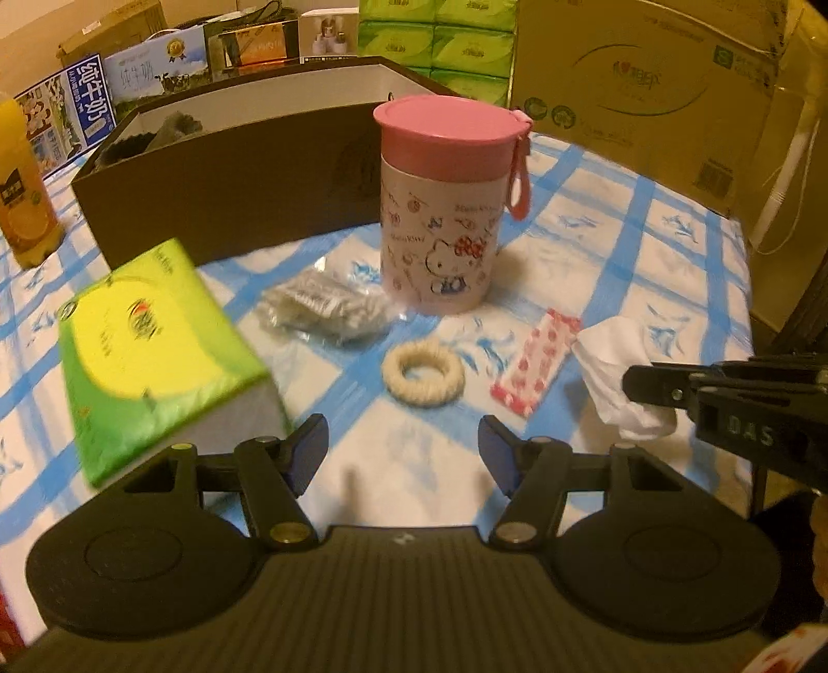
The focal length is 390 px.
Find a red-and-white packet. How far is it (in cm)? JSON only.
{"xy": [536, 369], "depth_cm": 24.2}
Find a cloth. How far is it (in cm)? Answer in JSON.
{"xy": [616, 367], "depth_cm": 18.3}
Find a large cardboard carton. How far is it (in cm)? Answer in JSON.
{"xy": [648, 93], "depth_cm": 38.8}
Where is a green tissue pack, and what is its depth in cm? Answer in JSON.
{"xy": [150, 352], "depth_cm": 14.8}
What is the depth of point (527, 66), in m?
0.483
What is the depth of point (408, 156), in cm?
20.1
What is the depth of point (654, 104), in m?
0.392
